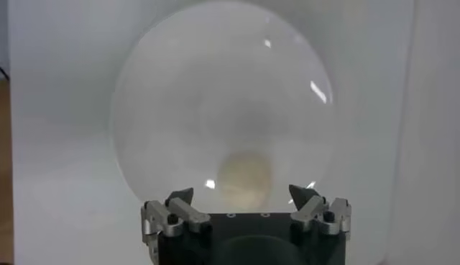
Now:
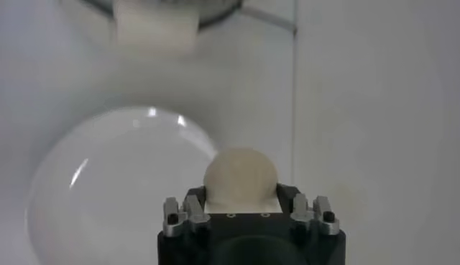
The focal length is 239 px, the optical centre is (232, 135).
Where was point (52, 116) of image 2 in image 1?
[134, 14]
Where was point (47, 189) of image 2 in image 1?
[131, 100]
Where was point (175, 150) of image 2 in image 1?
[272, 71]
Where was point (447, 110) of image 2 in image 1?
out of view
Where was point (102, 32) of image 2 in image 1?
out of view
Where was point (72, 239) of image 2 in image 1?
[158, 165]
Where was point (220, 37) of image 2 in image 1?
out of view
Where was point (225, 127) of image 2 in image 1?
[328, 49]
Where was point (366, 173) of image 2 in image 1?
out of view
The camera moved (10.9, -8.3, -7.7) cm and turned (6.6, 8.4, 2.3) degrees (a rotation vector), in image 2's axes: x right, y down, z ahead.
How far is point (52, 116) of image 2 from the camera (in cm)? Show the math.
In image 1: (134, 14)
Lens distortion: small
Without the rotation = (134, 14) rotated by (-6.6, -8.4, -2.3) degrees = (92, 44)
Shift in y = 44 - 116 = -72 px
Pixels from centre = 44 - 135 = -91 px
Depth = (focal length * move down - pixels from centre * move ahead) / shift = (239 * (-8.3) - (-91) * (-7.7)) / (-72) = (-1983.7 - 700.7) / (-72) = -2684.4 / (-72) = 37.3 cm
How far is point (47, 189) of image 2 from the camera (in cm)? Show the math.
In image 1: (131, 100)
Lens distortion: small
Without the rotation = (131, 100) rotated by (-6.6, -8.4, -2.3) degrees = (87, 131)
Shift in y = 131 - 189 = -58 px
Pixels from centre = 131 - 135 = -4 px
Depth = (focal length * move down - pixels from centre * move ahead) / shift = (239 * (-8.3) - (-4) * (-7.7)) / (-58) = (-1983.7 - 30.8) / (-58) = -2014.5 / (-58) = 34.7 cm
